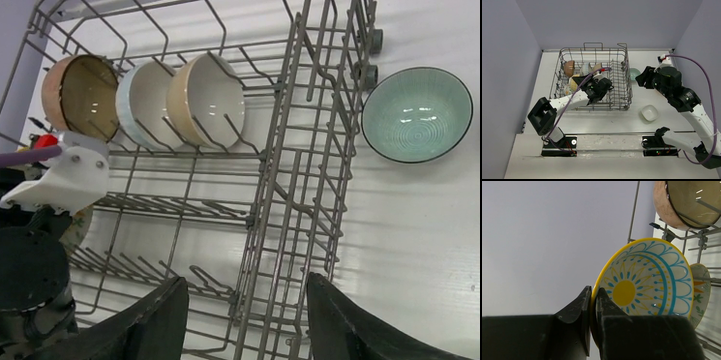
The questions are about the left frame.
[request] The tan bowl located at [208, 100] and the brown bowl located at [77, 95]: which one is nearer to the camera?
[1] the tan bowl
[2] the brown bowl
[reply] 1
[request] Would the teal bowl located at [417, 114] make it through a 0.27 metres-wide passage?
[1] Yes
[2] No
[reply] 1
